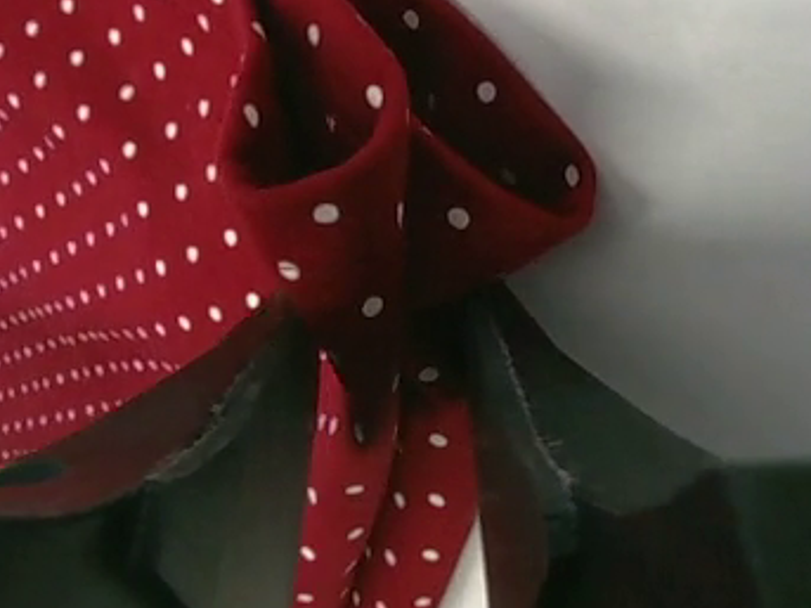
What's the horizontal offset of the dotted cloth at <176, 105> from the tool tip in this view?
My estimate is 40 millimetres left.
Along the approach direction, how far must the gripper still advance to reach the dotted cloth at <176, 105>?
The dotted cloth at <176, 105> is 39 millimetres ahead.
